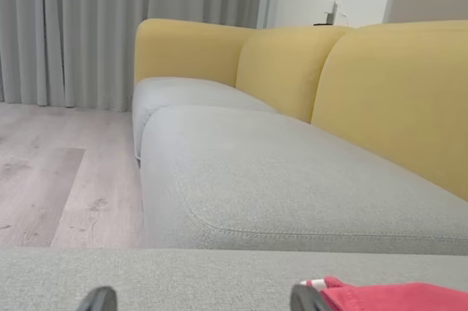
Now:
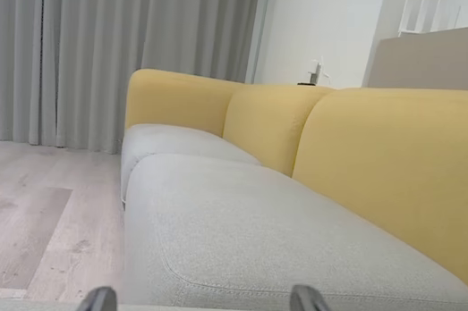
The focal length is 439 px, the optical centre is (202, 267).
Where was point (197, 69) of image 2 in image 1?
[206, 17]
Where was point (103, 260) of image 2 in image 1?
[121, 217]
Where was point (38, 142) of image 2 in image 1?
[46, 103]
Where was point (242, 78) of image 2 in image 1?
[253, 23]
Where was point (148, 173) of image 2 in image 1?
[163, 125]
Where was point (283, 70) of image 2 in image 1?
[297, 11]
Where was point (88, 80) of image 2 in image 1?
[93, 35]
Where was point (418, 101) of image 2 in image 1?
[445, 33]
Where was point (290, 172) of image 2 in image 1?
[308, 118]
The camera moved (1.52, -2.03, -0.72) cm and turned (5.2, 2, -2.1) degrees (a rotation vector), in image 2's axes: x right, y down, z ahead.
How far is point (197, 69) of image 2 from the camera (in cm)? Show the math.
In image 1: (206, 17)
Lens distortion: small
Corrected for the turn = (206, 17) rotated by (-5.2, -2, 2.1) degrees = (199, 67)
Disparity in x = 199 - 197 = 2 px, too small to triangulate
Depth ≈ 346.6 cm
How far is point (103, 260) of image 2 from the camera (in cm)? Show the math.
In image 1: (121, 217)
Lens distortion: small
Corrected for the turn = (121, 217) rotated by (-5.2, -2, 2.1) degrees = (107, 254)
Disparity in y = 254 - 260 = -6 px, too small to triangulate
Depth ≈ 146.5 cm
